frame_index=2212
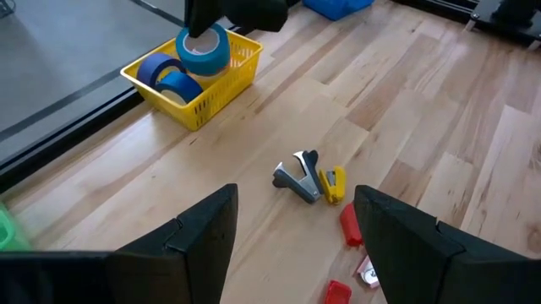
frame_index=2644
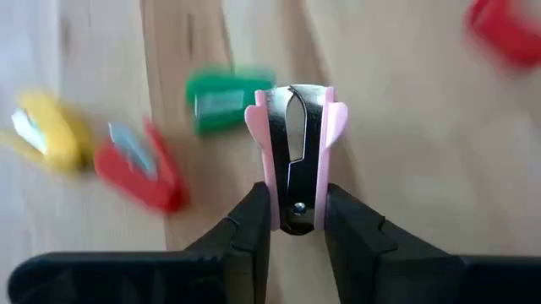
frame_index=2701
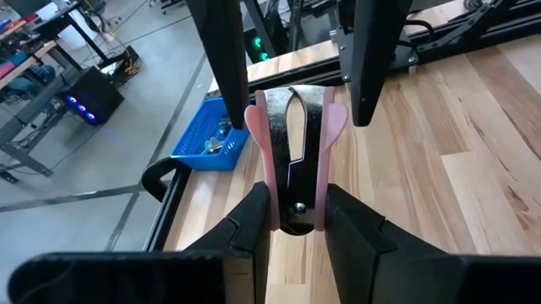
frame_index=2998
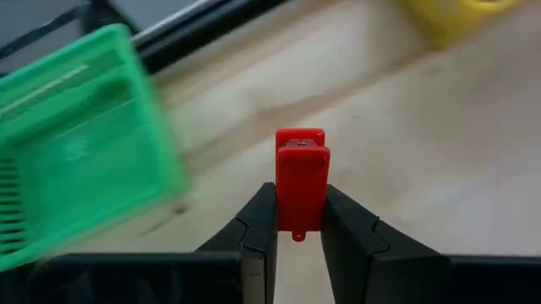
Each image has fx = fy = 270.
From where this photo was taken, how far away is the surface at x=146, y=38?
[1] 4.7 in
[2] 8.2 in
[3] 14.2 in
[2] 8.2 in

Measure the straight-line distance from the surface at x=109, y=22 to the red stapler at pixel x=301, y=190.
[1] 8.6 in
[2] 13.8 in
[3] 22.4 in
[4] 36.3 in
[1] 8.6 in

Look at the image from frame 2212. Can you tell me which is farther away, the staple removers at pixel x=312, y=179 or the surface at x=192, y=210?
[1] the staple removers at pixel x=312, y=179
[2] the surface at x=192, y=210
[1] the staple removers at pixel x=312, y=179

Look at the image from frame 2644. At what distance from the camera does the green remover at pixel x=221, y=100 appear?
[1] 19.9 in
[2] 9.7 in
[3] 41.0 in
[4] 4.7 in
[4] 4.7 in

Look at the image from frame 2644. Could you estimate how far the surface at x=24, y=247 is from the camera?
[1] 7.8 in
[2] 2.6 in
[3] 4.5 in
[3] 4.5 in

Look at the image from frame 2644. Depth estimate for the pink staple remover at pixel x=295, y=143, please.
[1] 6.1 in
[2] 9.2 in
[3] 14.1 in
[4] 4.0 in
[4] 4.0 in

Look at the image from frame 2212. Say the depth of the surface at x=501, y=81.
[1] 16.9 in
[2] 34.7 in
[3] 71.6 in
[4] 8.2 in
[1] 16.9 in

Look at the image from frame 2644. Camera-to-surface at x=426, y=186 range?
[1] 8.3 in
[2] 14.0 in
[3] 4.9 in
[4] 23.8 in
[3] 4.9 in

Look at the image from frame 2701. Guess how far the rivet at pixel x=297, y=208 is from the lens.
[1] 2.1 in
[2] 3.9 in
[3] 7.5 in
[2] 3.9 in

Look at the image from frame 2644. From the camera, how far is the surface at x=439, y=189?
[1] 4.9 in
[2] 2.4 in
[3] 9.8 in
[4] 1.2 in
[1] 4.9 in

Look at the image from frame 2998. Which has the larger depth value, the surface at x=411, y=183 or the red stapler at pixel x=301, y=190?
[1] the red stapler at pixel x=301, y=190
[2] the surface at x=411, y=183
[2] the surface at x=411, y=183

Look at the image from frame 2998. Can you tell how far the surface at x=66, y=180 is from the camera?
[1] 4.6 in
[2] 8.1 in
[2] 8.1 in

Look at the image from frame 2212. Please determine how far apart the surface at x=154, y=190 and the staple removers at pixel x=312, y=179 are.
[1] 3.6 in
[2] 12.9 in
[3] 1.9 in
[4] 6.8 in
[4] 6.8 in

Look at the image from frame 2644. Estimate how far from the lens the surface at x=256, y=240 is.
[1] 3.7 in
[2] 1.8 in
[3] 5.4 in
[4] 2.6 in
[4] 2.6 in

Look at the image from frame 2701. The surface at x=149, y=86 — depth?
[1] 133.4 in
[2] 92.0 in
[1] 133.4 in

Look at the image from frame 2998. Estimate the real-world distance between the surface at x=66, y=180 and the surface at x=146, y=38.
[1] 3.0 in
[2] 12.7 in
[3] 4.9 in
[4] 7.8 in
[3] 4.9 in

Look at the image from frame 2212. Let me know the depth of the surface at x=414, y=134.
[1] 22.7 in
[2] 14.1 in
[2] 14.1 in

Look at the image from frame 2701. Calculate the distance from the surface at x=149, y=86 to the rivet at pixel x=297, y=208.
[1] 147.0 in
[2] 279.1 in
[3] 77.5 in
[1] 147.0 in

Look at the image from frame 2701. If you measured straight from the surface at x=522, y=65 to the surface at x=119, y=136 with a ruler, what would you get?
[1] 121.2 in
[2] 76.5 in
[1] 121.2 in

